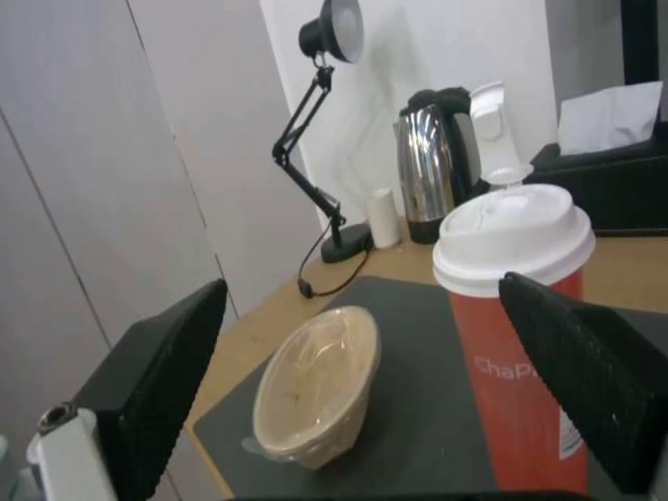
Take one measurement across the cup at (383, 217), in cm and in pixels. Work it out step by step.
True span ≈ 6.8 cm
Edges: (369, 221), (397, 215)
Span in the image = √((397 - 369)² + (221 - 215)²) = 29 px
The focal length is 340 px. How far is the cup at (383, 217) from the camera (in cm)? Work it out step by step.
Distance = focal length · true span / span in the image = 340 · 6.8 / 29 = 79.7 cm
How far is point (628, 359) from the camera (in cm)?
7.6
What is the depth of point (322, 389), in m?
0.439
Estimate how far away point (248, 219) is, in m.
1.267
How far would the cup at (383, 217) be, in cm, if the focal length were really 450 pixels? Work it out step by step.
Distance = focal length · true span / span in the image = 450 · 6.8 / 29 = 105.5 cm
